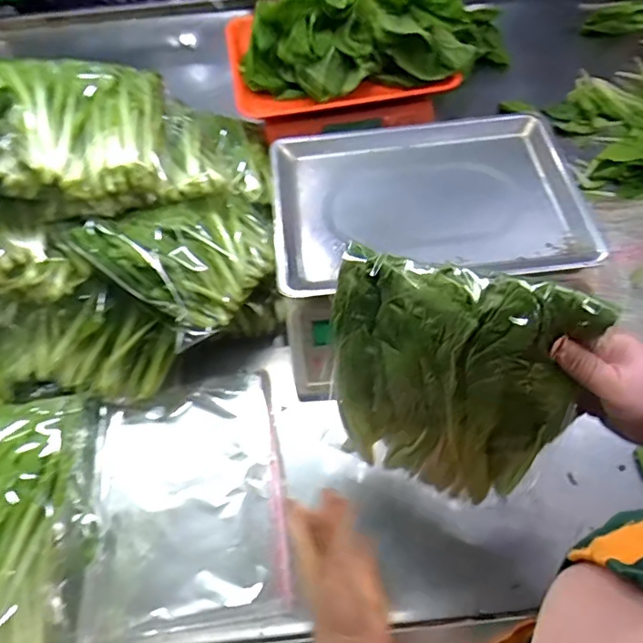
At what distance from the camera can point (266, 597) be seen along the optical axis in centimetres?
48.9

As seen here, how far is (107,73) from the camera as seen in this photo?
591 mm

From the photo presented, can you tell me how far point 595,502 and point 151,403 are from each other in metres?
0.48

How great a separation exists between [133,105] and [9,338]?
283 mm

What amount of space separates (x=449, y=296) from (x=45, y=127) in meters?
0.44

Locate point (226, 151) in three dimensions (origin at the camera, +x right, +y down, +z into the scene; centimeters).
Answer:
(-12.6, -22.5, 70.8)

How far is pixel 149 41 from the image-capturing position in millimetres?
1147

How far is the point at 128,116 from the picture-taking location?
0.56 meters

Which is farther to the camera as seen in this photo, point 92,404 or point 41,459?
point 92,404

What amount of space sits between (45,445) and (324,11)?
0.60 meters

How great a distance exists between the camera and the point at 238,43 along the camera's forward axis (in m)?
0.79

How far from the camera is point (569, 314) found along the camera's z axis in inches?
15.20

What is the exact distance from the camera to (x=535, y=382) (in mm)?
391

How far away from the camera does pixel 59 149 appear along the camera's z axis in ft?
1.73

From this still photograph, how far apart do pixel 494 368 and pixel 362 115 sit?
49.6 centimetres

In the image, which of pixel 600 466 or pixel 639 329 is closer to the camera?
pixel 600 466

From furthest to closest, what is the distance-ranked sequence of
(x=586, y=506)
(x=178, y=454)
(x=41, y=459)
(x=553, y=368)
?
(x=178, y=454) → (x=586, y=506) → (x=41, y=459) → (x=553, y=368)

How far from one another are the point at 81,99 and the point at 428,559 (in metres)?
0.59

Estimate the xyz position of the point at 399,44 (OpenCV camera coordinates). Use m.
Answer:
(0.100, -0.357, 0.688)

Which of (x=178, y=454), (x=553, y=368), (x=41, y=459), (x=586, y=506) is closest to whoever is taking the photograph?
(x=553, y=368)

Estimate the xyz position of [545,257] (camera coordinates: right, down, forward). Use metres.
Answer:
(0.241, -0.069, 0.576)

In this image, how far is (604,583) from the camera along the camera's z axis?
10.41 inches

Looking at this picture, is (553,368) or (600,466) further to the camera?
(600,466)
